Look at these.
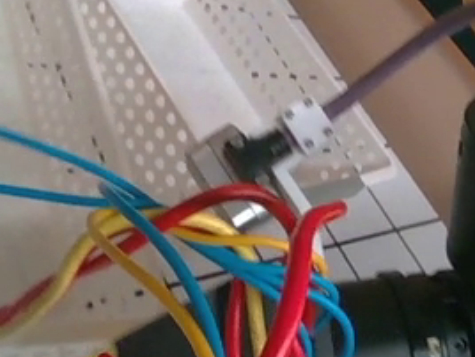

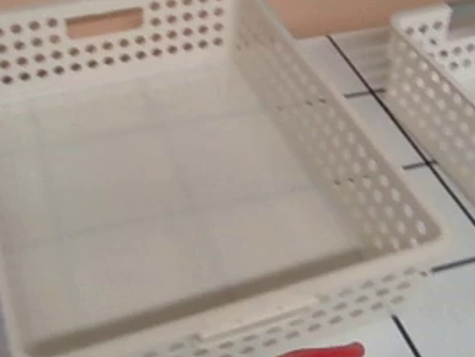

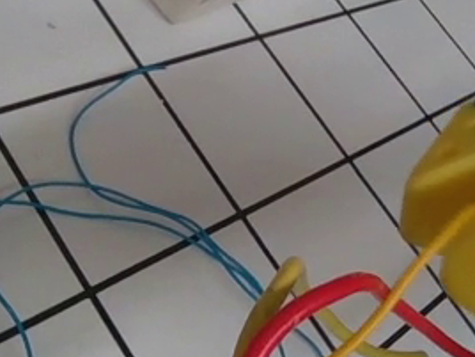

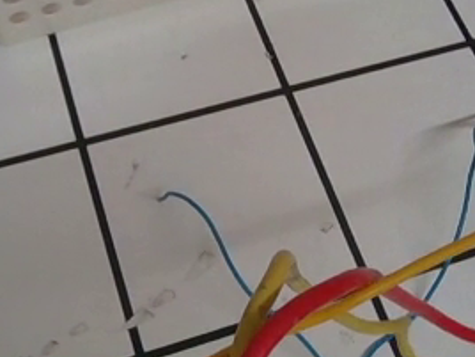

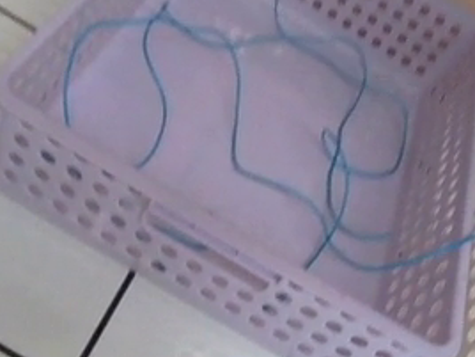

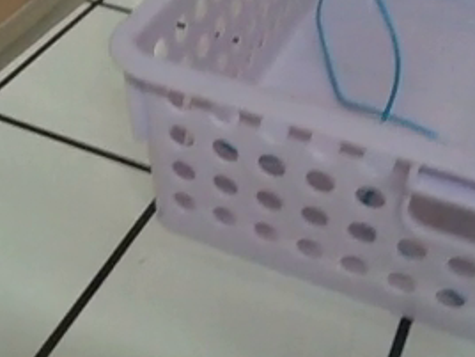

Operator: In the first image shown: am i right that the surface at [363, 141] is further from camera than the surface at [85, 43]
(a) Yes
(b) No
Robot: a
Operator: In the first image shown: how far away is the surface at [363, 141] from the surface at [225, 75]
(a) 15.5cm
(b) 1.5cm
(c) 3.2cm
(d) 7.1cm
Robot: a
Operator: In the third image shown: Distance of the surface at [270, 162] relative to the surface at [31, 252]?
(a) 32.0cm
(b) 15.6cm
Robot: b
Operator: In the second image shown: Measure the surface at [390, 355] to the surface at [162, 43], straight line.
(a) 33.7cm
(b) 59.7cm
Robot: a
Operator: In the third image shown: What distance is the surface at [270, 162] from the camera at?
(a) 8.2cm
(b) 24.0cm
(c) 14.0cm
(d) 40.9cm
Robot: d
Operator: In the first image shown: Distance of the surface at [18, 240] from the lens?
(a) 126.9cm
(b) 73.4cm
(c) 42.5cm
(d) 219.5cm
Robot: c
